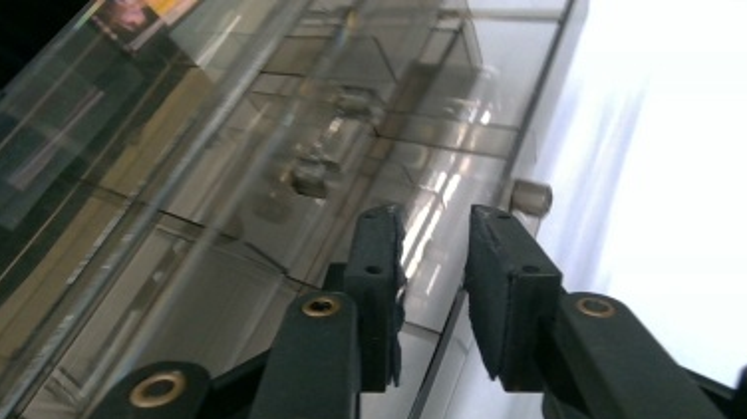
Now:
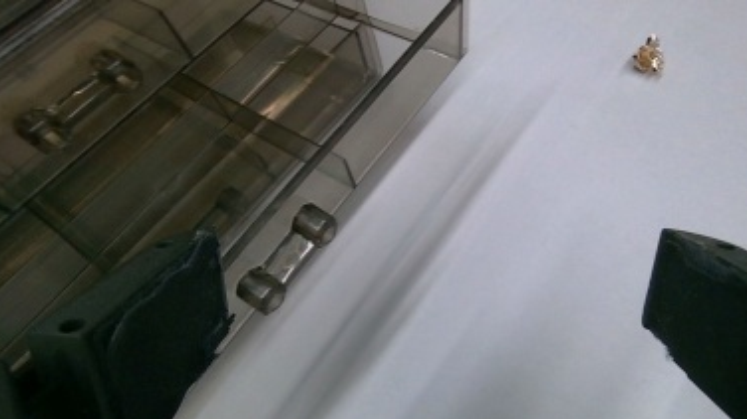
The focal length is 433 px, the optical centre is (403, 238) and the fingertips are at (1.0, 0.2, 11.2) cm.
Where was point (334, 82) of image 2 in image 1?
[449, 93]
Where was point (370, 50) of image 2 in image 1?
[473, 47]
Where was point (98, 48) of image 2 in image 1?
[339, 88]
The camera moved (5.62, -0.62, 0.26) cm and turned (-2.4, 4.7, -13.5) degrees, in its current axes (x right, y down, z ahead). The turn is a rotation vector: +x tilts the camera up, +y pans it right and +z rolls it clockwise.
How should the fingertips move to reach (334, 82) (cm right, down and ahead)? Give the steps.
Same point in image 1: (449, 93)
Lens distortion: small
Without the rotation = (449, 93) rotated by (2.4, -4.7, 13.5) degrees = (449, 85)
Disparity in x = 449 − 334 = 115 px
Pixels from centre = 449 − 403 = 46 px
Depth = (focal length × move right − pixels from centre × move ahead) / disparity = (433 × 5.62 − 46 × 0.26) / 115 = (2433.46 − 11.96) / 115 = 2421.5 / 115 = 21.1 cm
Right of the camera = (x − centre x) × depth / focal length = (334 − 403) × 21.1 / 433 = -3.4 cm
Down from the camera = (y − centre y) × depth / focal length = (82 − 238) × 21.1 / 433 = -7.6 cm
From the fingertips = (right, down, depth) − fingertips = (-3.4, -7.6, 21.1) − (1.0, 0.2, 11.2) = (-4.4, -7.8, 9.9) cm
Would the fingertips close on that exact spot? no
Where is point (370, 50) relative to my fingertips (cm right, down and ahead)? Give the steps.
Same point in image 1: (473, 47)
Lens distortion: small
Without the rotation = (473, 47) rotated by (2.4, -4.7, 13.5) degrees = (483, 46)
Disparity in x = 483 − 370 = 113 px
Pixels from centre = 483 − 403 = 80 px
Depth = (focal length × move right − pixels from centre × move ahead) / disparity = (433 × 5.62 − 80 × 0.26) / 113 = (2433.46 − 20.8) / 113 = 2412.66 / 113 = 21.4 cm
Right of the camera = (x − centre x) × depth / focal length = (370 − 403) × 21.4 / 433 = -1.6 cm
Down from the camera = (y − centre y) × depth / focal length = (50 − 238) × 21.4 / 433 = -9.3 cm
From the fingertips = (right, down, depth) − fingertips = (-1.6, -9.3, 21.4) − (1.0, 0.2, 11.2) = (-2.6, -9.5, 10.2) cm
Would the fingertips close on that exact spot? no
